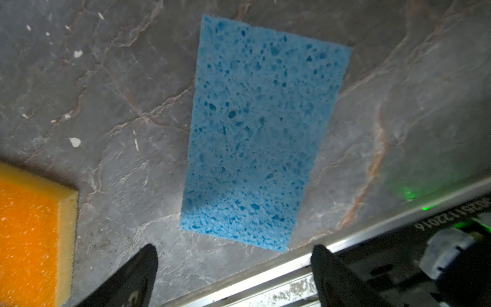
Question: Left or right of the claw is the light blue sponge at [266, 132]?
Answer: right

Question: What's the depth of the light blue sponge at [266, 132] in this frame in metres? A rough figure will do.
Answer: approximately 0.10 meters

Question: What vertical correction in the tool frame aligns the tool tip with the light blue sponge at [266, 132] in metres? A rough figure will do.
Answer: 0.05 meters up

